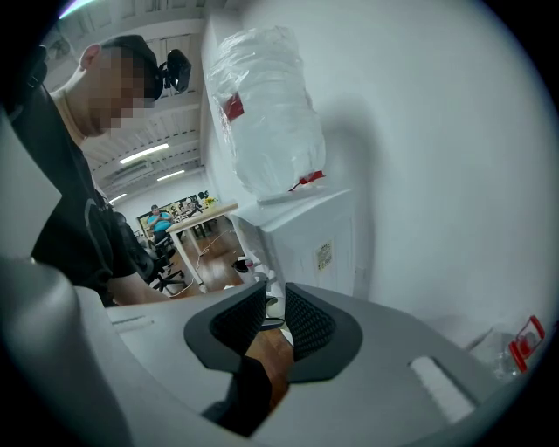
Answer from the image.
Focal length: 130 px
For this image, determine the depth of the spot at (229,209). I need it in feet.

4.5

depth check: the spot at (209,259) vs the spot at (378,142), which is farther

spot at (209,259)

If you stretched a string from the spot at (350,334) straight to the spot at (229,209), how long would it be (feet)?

4.8

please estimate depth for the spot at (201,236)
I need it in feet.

9.3

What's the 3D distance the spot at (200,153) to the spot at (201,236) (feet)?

7.6

